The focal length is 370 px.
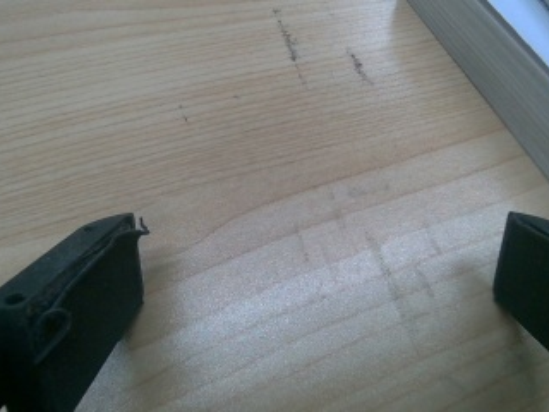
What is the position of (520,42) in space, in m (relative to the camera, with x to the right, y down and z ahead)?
(0.071, -0.047, 0.107)

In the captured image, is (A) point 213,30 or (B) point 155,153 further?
(A) point 213,30

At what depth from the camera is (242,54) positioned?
0.452 feet

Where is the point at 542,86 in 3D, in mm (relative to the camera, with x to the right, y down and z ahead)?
(76, -34, 104)

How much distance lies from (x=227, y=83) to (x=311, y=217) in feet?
0.194

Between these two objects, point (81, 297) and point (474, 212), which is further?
point (474, 212)

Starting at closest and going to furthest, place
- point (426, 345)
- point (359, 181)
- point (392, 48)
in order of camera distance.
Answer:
point (426, 345), point (359, 181), point (392, 48)

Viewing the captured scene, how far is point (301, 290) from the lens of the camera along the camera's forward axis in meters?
0.099

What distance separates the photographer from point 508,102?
0.381 ft

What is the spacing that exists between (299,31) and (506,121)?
3.15 inches

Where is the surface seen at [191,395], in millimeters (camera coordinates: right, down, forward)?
(-20, 45, 88)

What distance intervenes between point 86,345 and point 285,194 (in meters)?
0.064

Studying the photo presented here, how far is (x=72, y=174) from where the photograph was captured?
0.384ft

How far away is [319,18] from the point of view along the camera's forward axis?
0.146 meters

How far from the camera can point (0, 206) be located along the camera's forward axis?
0.113 metres

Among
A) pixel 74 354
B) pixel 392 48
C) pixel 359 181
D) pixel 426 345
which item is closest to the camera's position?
pixel 74 354

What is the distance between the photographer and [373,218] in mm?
107

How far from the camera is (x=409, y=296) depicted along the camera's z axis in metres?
0.097

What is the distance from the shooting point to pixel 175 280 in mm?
101

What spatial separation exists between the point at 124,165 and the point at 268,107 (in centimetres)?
5.1

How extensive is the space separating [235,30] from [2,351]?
0.129 meters

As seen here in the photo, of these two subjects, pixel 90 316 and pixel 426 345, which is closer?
pixel 90 316
